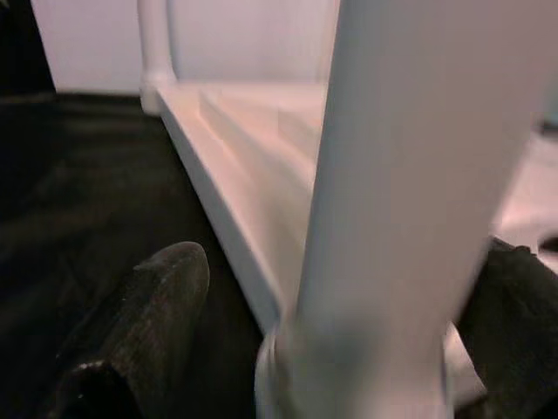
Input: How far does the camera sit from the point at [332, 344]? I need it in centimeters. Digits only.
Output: 8.1
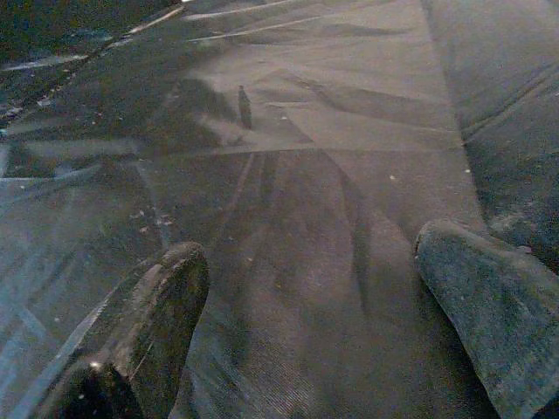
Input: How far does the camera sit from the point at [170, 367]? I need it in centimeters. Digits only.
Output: 7.6
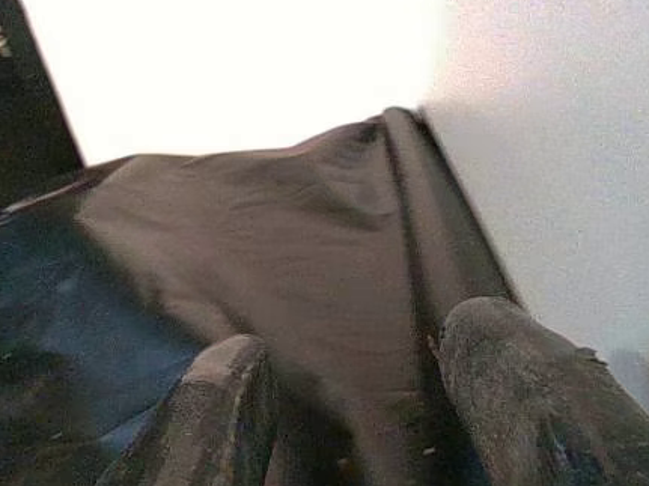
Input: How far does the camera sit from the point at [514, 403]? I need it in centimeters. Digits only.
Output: 7.6
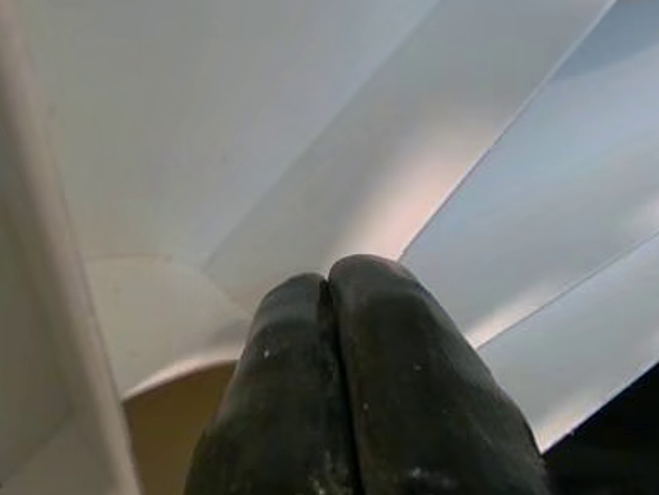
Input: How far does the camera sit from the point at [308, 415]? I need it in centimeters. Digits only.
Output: 6.4
